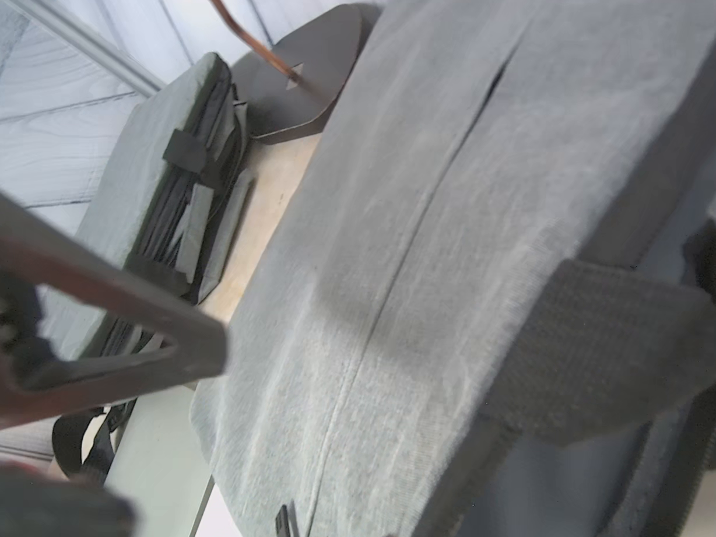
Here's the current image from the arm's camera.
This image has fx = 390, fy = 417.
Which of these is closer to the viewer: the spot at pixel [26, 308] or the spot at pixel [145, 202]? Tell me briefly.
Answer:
It's the spot at pixel [26, 308].
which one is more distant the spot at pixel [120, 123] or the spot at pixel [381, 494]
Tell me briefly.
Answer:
The spot at pixel [120, 123] is more distant.
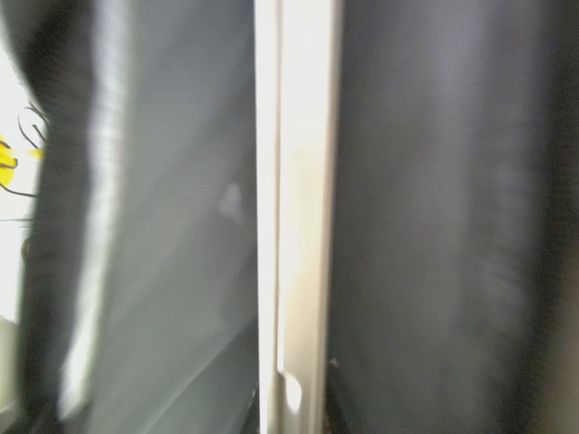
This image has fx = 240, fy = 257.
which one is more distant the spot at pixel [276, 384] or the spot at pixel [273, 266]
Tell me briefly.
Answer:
The spot at pixel [276, 384] is more distant.
